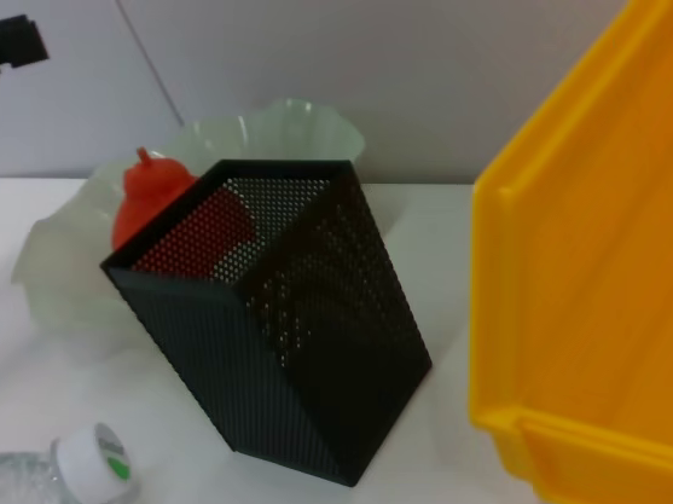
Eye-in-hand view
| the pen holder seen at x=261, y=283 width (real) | 99 mm |
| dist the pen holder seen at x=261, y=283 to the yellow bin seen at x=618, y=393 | 139 mm |
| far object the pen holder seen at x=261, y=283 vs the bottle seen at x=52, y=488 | the bottle |
